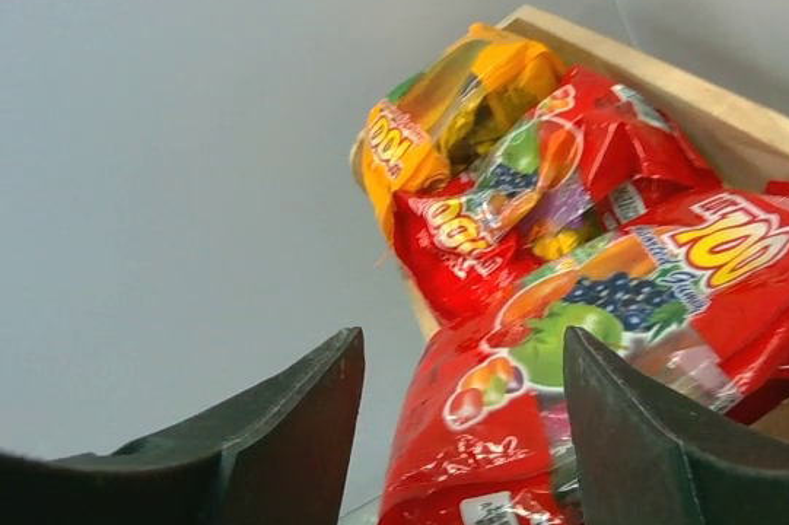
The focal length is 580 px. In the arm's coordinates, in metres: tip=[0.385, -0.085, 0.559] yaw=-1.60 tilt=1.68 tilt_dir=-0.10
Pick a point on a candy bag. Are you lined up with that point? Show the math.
Candy bag: at (452, 110)
Where the gripper would land if it went straight down: (526, 407)
Offset right in the picture: about -0.037 m
Offset up in the picture: about 0.238 m
Picture right, in the arm's axes = (cos(yaw), sin(yaw)) = (cos(-1.60), sin(-1.60)) = (-0.029, -1.000)
Picture up, in the arm's axes = (-sin(yaw), cos(yaw)) = (1.000, -0.029)
Move = offset right * picture right + offset up * picture up = -0.037 * (-0.029, -1.000) + 0.238 * (1.000, -0.029) = (0.239, 0.030) m
Target = tip + move = (0.385, -0.085) + (0.239, 0.030) = (0.624, -0.055) m
Length of the move = sqrt(0.239^2 + 0.030^2) = 0.241 m
Lined up (within 0.02 m)? 0.241 >= 0.02, so no
